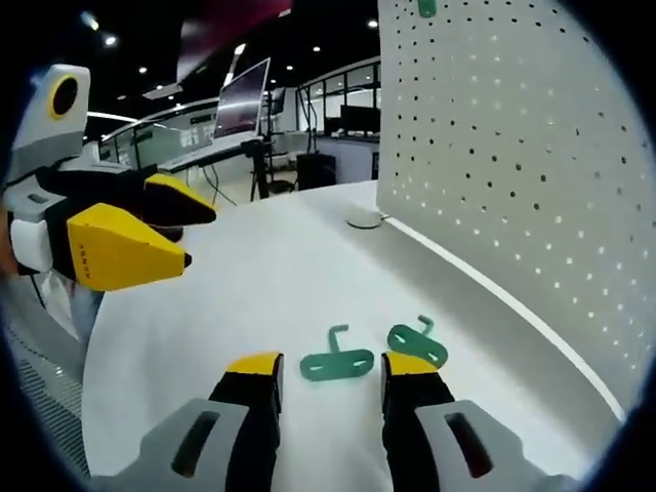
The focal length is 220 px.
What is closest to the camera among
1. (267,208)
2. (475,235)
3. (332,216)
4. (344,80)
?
(475,235)

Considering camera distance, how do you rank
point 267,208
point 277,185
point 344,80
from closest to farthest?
1. point 267,208
2. point 277,185
3. point 344,80

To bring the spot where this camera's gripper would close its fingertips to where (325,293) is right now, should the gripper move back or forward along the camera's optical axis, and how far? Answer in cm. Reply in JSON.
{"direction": "forward", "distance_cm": 6.0}

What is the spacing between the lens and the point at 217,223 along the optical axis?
31.6cm

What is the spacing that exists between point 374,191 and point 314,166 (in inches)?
78.14

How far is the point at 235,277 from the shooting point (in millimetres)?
206

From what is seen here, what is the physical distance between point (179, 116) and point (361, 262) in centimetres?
670.8

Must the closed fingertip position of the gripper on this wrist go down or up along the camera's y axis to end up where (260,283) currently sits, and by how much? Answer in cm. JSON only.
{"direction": "up", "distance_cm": 2.7}

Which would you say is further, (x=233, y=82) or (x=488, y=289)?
(x=233, y=82)

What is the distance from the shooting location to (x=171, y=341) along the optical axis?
132 millimetres

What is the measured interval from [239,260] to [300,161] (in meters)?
2.428

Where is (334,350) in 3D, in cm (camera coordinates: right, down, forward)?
(0.2, 6.6, 13.9)

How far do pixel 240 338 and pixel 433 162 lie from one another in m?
0.254

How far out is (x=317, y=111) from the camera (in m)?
4.469

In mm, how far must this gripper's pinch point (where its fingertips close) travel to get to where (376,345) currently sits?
27

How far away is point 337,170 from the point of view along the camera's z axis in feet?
7.467

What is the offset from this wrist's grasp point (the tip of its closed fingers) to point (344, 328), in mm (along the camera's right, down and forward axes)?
(-2, 1, 27)

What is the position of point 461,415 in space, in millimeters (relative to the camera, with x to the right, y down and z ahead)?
(38, 48, 41)

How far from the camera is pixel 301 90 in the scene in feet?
14.457

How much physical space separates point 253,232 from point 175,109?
6627 mm

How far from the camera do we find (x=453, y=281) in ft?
0.644

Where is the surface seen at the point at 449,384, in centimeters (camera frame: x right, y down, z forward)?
(7.8, 8.8, 10.9)

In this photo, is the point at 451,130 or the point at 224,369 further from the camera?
the point at 451,130

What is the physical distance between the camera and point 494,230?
6.46 inches

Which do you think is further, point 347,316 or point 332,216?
point 332,216

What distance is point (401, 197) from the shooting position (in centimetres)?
27.2

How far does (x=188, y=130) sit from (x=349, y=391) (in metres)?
6.590
